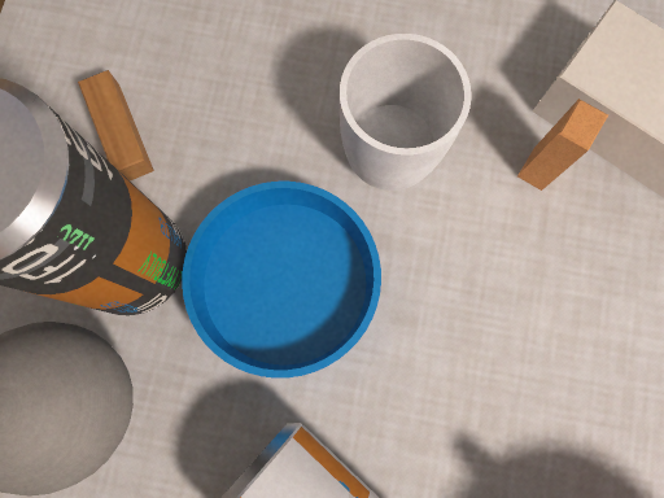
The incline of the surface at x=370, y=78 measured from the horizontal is 88°.
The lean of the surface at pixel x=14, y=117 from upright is 90°.
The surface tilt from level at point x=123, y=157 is 1°.
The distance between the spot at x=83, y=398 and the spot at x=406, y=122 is 19.0 cm.
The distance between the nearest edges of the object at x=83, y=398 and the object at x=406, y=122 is 13.0 cm.
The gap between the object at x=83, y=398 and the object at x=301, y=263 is 3.2 cm.
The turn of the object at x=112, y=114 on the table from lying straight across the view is 66°.
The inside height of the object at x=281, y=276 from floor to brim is 1.8 cm.
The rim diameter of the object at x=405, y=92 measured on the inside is 4.7 cm.
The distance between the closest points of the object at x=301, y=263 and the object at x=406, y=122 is 1.7 cm.
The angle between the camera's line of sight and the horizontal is 78°.
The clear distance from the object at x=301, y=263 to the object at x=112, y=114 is 4.4 cm.
